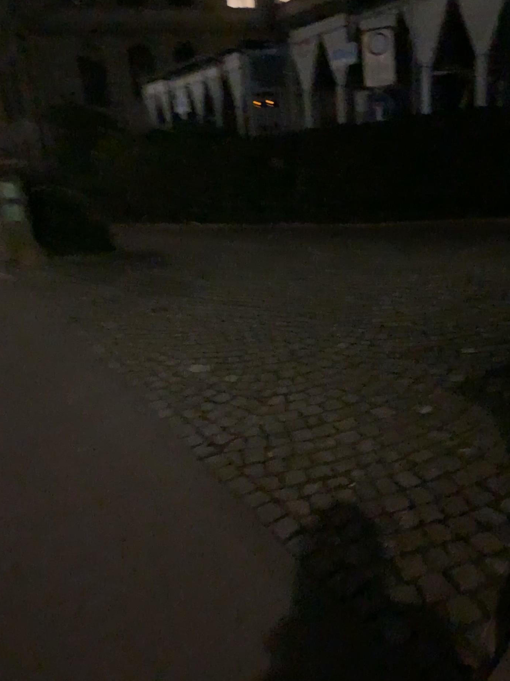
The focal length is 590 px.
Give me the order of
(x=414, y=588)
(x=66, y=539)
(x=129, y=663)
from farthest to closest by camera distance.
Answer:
(x=66, y=539) → (x=414, y=588) → (x=129, y=663)

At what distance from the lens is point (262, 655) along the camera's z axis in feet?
5.14

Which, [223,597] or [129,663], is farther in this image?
[223,597]

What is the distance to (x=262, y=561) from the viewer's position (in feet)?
6.25

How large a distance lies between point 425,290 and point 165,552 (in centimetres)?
325

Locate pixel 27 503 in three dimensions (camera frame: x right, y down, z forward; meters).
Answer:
(-0.91, 0.65, 2.33)

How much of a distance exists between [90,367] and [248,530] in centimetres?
189

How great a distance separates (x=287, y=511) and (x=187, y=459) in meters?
0.58

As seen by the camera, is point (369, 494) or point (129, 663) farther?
point (369, 494)

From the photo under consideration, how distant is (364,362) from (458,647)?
1924mm

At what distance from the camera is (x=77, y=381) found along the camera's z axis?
11.2 feet

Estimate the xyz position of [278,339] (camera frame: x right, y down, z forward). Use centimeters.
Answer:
(15, 0, 380)

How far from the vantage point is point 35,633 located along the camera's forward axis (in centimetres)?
172

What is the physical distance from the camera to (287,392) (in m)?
3.05

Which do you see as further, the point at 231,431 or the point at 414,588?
the point at 231,431

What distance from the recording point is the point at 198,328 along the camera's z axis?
414cm

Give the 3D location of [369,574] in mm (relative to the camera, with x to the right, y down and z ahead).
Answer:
(351, 715, 1795)

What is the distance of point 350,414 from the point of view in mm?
2752

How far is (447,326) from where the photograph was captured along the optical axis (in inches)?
147

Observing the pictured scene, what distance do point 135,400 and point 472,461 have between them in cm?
170

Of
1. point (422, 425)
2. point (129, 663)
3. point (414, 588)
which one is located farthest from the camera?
point (422, 425)

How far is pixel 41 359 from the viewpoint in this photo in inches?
149

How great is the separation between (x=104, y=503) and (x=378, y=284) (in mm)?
3233
